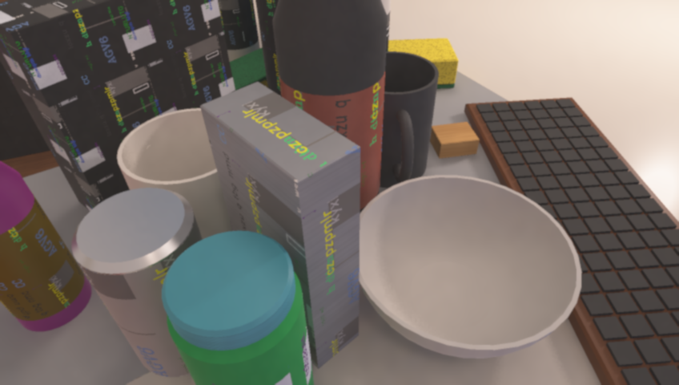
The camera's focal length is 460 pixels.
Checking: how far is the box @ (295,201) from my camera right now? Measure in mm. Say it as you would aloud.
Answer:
two hundred fifteen millimetres
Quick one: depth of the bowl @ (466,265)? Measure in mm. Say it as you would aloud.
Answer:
three hundred seventy-eight millimetres
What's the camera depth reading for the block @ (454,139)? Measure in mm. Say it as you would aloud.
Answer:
four hundred eighty-one millimetres
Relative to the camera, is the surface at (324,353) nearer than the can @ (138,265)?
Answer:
no
